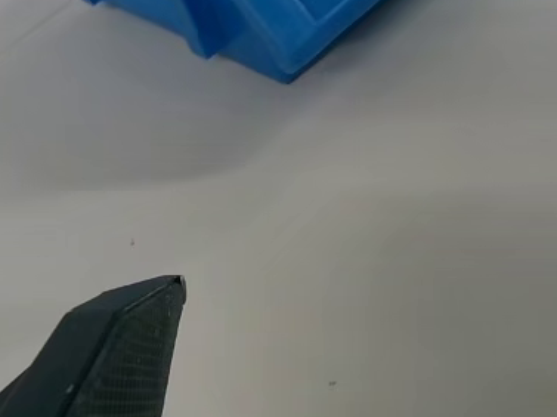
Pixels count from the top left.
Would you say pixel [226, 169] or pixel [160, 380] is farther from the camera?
Pixel [226, 169], it's more distant.
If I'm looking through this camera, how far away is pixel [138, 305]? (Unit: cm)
8.3 cm.
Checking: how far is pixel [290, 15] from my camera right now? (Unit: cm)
Around 19.5 cm.
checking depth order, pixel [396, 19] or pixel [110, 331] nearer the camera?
Closer: pixel [110, 331]
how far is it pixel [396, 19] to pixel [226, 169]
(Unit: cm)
8.9 cm
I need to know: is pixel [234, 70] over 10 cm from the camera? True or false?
True.
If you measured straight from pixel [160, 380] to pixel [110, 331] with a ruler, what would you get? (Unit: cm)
My estimate is 1.9 cm.
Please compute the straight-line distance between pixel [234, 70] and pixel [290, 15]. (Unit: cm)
About 5.2 cm, straight-line.
